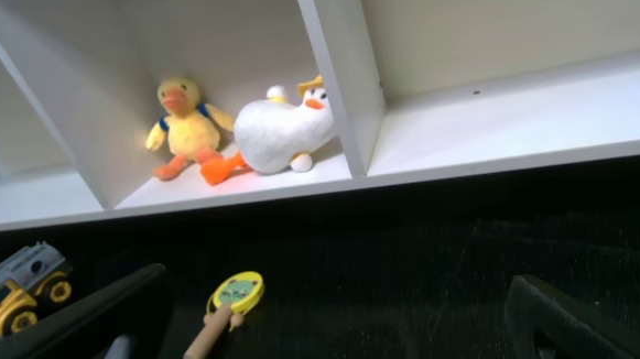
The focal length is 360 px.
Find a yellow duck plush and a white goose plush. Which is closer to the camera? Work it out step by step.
Yellow duck plush: at (183, 117), depth ≈ 46.2 cm
White goose plush: at (282, 133), depth ≈ 35.2 cm
Depths: 35.2 < 46.2
Closer: white goose plush
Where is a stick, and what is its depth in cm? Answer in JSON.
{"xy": [231, 300], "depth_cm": 34.1}
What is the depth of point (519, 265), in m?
0.300
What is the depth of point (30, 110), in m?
0.614
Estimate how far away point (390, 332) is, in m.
0.281
